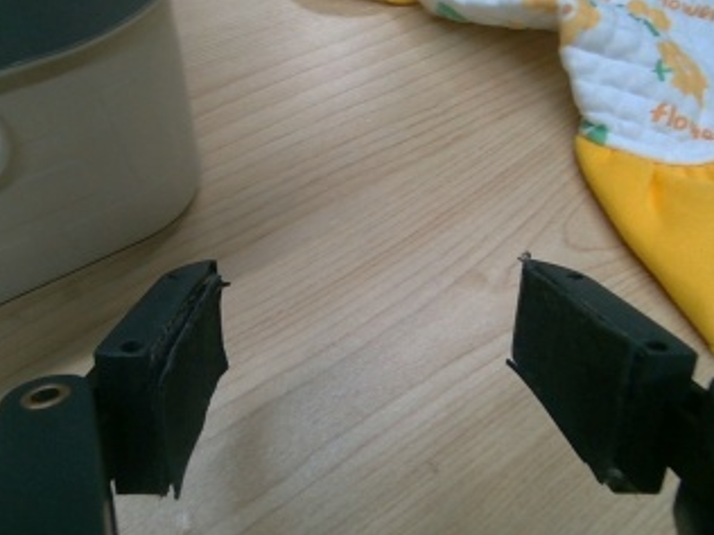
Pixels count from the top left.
> Range to the point at (213,86) (cm)?
19.7 centimeters
> Depth estimate for the point at (62,346), please. Give it in cm.
13.7 centimeters
> how far is the point at (62,346) from the point at (138,154) in real life
Give it in cm.
6.2 centimeters
> What's the length of the vector from the point at (663,165) to the point at (213,86) (cm)?
17.2 centimeters
> Tell me: the point at (376,477) or the point at (663,165), which is nearer the camera?
The point at (376,477)
> What's the distance from my viewpoint to the point at (613,59) (cm)?
18.9 centimeters
